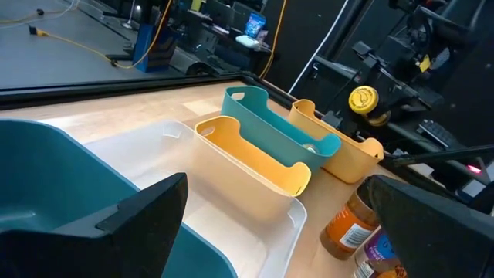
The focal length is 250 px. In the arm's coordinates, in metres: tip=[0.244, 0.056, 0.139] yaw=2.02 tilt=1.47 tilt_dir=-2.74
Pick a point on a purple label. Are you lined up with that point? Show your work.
Purple label: pixel (378, 248)
Going straight down, the gripper lands: below the image
Error right in the image ≈ 0.205 m
Error up in the image ≈ 0.119 m
Image right, in the arm's axes = (cos(yaw), sin(yaw)) = (cos(2.02), sin(2.02)) = (-0.434, 0.901)
Image up, in the arm's axes = (-sin(yaw), cos(yaw)) = (-0.901, -0.434)
Move = error right * image right + error up * image up = 0.205 * (-0.434, 0.901) + 0.119 * (-0.901, -0.434) = (-0.196, 0.133) m
Goal = tip + move = (0.244, 0.056) + (-0.196, 0.133) = (0.048, 0.189) m
Length of the move = sqrt((-0.196)^2 + 0.133^2) = 0.237 m
Lined up (within 0.02 m)? 0.237 >= 0.02, so no
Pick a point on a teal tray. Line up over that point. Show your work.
Teal tray: pixel (266, 130)
Going straight down, the gripper lands: below the image
Error right in the image ≈ 0.048 m
Error up in the image ≈ 0.252 m
Image right, in the arm's axes = (cos(yaw), sin(yaw)) = (cos(2.02), sin(2.02)) = (-0.434, 0.901)
Image up, in the arm's axes = (-sin(yaw), cos(yaw)) = (-0.901, -0.434)
Move = error right * image right + error up * image up = 0.048 * (-0.434, 0.901) + 0.252 * (-0.901, -0.434) = (-0.248, -0.066) m
Goal = tip + move = (0.244, 0.056) + (-0.248, -0.066) = (-0.004, -0.010) m
Length of the move = sqrt((-0.248)^2 + (-0.066)^2) = 0.257 m
Lined up already (within 0.02 m)? 0.257 >= 0.02, so no
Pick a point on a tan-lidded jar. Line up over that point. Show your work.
Tan-lidded jar: pixel (353, 223)
Going straight down, the gripper lands: below the image
Error right in the image ≈ 0.165 m
Error up in the image ≈ 0.130 m
Image right, in the arm's axes = (cos(yaw), sin(yaw)) = (cos(2.02), sin(2.02)) = (-0.434, 0.901)
Image up, in the arm's axes = (-sin(yaw), cos(yaw)) = (-0.901, -0.434)
Move = error right * image right + error up * image up = 0.165 * (-0.434, 0.901) + 0.130 * (-0.901, -0.434) = (-0.189, 0.092) m
Goal = tip + move = (0.244, 0.056) + (-0.189, 0.092) = (0.055, 0.148) m
Length of the move = sqrt((-0.189)^2 + 0.092^2) = 0.210 m
Lined up already (within 0.02 m)? 0.210 >= 0.02, so no
